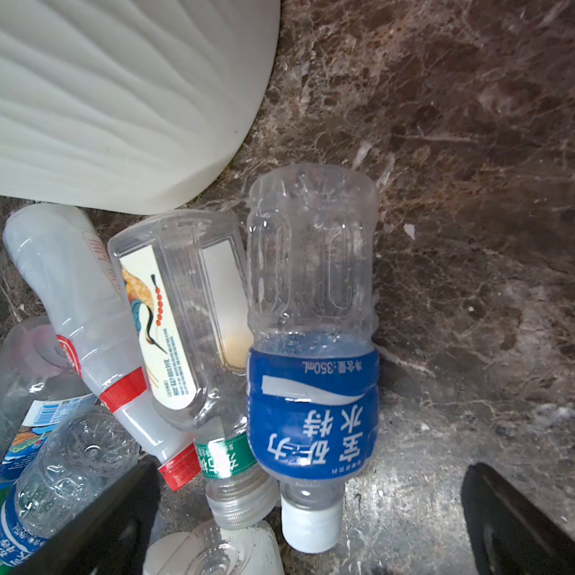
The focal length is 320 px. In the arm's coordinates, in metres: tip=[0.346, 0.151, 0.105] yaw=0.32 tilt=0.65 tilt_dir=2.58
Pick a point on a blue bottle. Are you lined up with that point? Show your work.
Blue bottle: pixel (313, 348)
Where the gripper would land if lowered vertically: (353, 431)
Offset right in the image ≈ -0.015 m
Offset up in the image ≈ 0.031 m
Image right, in the arm's axes = (cos(yaw), sin(yaw)) = (cos(0.32), sin(0.32)) = (0.949, 0.315)
Image up, in the arm's axes = (-sin(yaw), cos(yaw)) = (-0.315, 0.949)
Move = offset right * image right + offset up * image up = -0.015 * (0.949, 0.315) + 0.031 * (-0.315, 0.949) = (-0.024, 0.025) m
Goal = tip + move = (0.346, 0.151) + (-0.024, 0.025) = (0.322, 0.176) m
Distance to move = sqrt((-0.024)^2 + 0.025^2) = 0.035 m
Lined up (within 0.02 m)? 0.035 >= 0.02, so no
